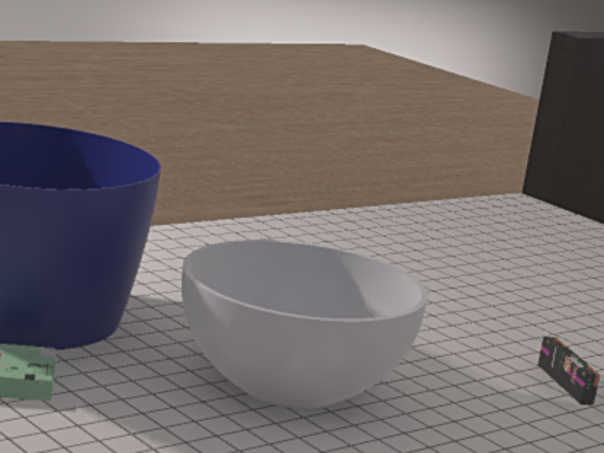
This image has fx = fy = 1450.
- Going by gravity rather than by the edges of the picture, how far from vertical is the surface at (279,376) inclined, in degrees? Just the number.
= 32
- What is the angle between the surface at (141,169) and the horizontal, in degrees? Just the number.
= 87
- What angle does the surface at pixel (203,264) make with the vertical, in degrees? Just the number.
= 3
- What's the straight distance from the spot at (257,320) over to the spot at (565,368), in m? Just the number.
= 0.296
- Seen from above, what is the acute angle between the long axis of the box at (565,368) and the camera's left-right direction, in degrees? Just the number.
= 74
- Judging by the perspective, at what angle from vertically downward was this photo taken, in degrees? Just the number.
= 74
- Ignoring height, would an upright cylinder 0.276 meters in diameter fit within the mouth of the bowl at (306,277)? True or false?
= false
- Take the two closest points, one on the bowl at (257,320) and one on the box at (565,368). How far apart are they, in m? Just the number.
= 0.144
